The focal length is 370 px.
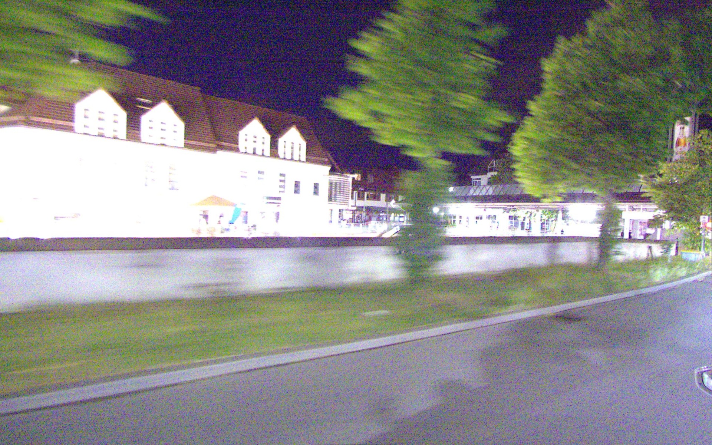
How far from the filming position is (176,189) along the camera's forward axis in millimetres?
29717

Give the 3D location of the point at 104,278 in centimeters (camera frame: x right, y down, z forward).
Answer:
(-375, 76, 538)

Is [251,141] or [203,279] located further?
[251,141]

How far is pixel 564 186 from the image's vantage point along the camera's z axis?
11462 mm

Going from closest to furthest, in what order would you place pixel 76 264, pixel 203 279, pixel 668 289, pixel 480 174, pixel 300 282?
pixel 76 264, pixel 203 279, pixel 300 282, pixel 668 289, pixel 480 174

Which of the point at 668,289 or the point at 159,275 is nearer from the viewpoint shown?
the point at 159,275

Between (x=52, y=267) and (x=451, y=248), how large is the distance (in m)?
7.72

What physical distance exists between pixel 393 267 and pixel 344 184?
113 feet

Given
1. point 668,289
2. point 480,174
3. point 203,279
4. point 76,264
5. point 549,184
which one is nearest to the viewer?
point 76,264

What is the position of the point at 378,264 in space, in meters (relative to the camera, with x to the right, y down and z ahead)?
(0.44, 0.82, 7.95)

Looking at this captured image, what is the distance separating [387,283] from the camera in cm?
784

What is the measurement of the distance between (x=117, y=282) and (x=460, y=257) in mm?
7335

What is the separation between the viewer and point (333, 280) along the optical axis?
735 cm

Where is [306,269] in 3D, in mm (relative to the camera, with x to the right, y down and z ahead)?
(-1005, 821, 7018)

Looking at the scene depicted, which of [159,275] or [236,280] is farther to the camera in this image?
[236,280]

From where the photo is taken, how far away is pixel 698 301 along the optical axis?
24.8 feet

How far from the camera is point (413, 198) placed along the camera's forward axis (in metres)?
6.66

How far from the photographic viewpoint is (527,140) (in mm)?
11100

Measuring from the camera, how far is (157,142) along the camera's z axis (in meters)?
28.7

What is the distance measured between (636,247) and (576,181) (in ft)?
30.1

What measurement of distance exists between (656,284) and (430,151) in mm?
7174

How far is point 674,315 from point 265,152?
33.6 metres

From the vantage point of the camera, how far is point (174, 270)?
5856 millimetres
